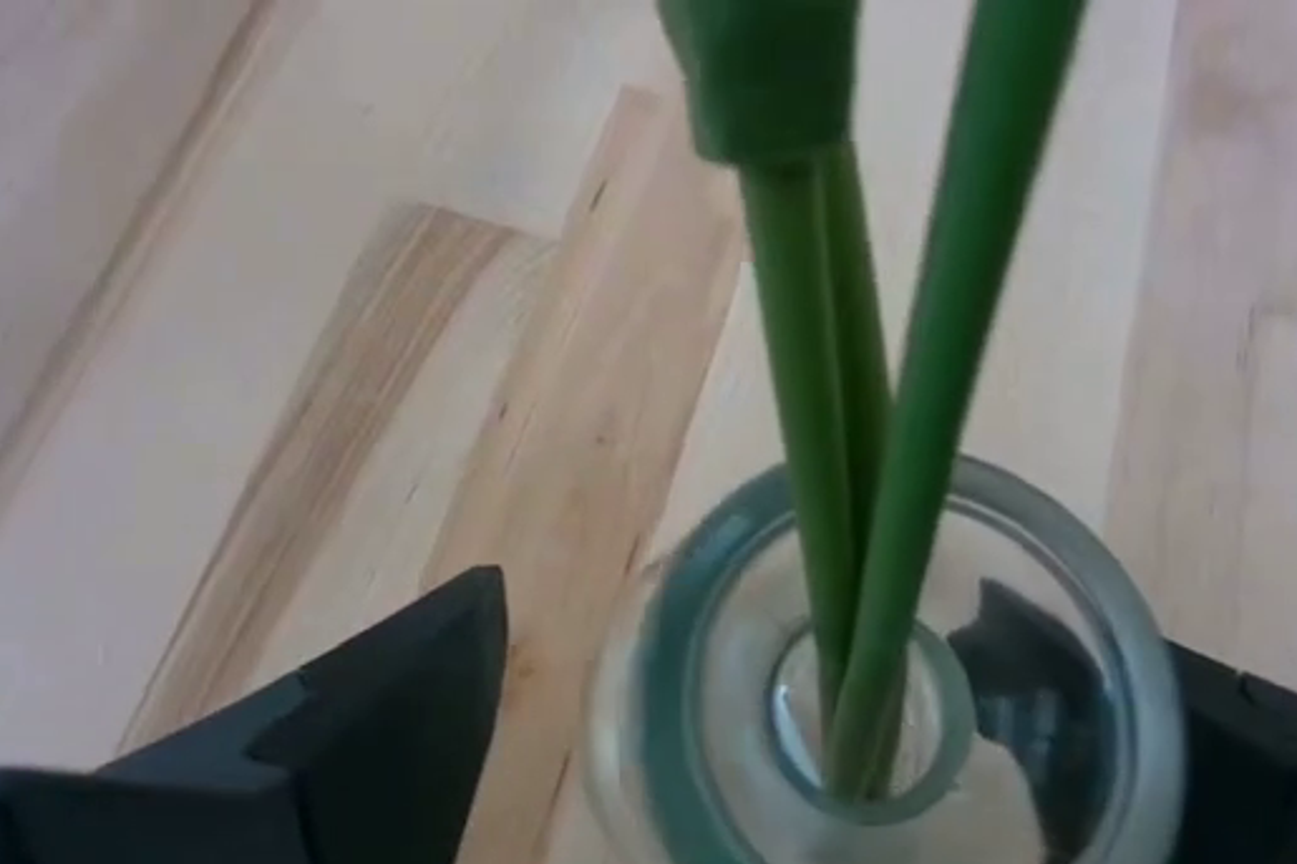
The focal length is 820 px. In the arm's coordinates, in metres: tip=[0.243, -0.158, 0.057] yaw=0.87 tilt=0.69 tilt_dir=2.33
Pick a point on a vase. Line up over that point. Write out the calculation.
Vase: pixel (716, 676)
Spot straight below the gripper: (742, 603)
Offset right in the picture ≈ -0.008 m
Offset up in the picture ≈ -0.012 m
Picture right, in the arm's axes = (cos(yaw), sin(yaw)) = (cos(0.87), sin(0.87)) = (0.645, 0.764)
Picture up, in the arm's axes = (-sin(yaw), cos(yaw)) = (-0.764, 0.645)
Move = offset right * picture right + offset up * picture up = -0.008 * (0.645, 0.764) + (-0.012) * (-0.764, 0.645) = (0.004, -0.014) m
Goal = tip + move = (0.243, -0.158) + (0.004, -0.014) = (0.247, -0.172) m
Distance to move = sqrt(0.004^2 + (-0.014)^2) = 0.015 m
Lined up before the move (within 0.02 m)? 0.015 < 0.02, so yes
